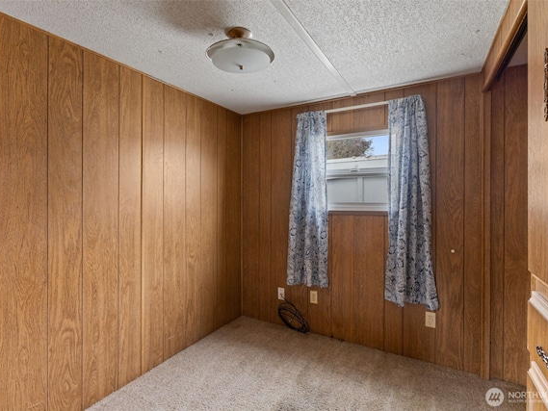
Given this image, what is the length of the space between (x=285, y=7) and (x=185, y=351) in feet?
8.32

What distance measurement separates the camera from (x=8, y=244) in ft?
4.83

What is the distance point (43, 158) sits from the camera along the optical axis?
1609 millimetres

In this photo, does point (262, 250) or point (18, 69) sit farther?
point (262, 250)

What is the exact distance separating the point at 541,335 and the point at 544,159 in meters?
0.55

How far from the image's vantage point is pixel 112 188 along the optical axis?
1.97m

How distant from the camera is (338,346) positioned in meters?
2.62

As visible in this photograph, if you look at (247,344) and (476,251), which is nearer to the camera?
(476,251)

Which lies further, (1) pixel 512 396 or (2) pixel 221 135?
(2) pixel 221 135

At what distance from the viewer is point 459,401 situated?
6.27ft

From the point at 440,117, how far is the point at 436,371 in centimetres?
189

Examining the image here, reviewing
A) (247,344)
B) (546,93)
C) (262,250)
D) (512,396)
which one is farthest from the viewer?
(262,250)

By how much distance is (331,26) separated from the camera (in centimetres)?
159

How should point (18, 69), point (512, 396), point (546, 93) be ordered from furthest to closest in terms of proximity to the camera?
point (512, 396) > point (18, 69) > point (546, 93)

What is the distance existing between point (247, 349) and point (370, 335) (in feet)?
3.48

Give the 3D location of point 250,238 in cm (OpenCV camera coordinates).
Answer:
(-25, 35, 320)

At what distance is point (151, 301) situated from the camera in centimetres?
226

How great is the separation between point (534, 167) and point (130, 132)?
2.19 m

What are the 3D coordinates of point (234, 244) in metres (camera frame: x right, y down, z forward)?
(-0.42, 0.41, 3.16)

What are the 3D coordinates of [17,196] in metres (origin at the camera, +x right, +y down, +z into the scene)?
(-1.31, -0.04, 1.50)

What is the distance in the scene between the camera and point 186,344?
2.56m

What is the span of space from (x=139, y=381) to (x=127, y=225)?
109 centimetres

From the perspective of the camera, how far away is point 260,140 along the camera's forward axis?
3126 millimetres
